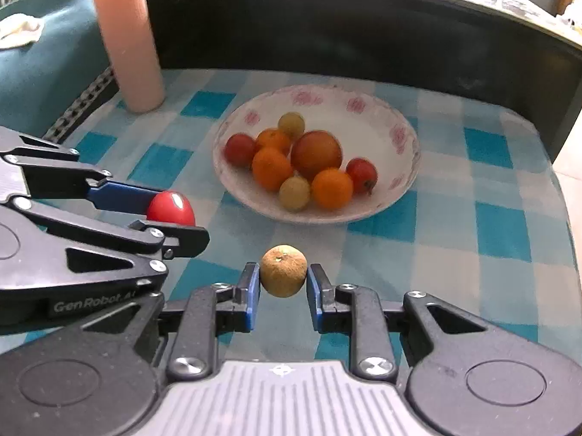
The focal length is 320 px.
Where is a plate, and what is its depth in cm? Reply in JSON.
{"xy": [368, 128], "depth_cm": 31.0}
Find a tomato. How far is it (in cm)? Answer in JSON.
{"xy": [168, 205], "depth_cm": 17.6}
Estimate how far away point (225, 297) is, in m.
0.103
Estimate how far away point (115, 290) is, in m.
0.090
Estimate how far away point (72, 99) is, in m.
0.344
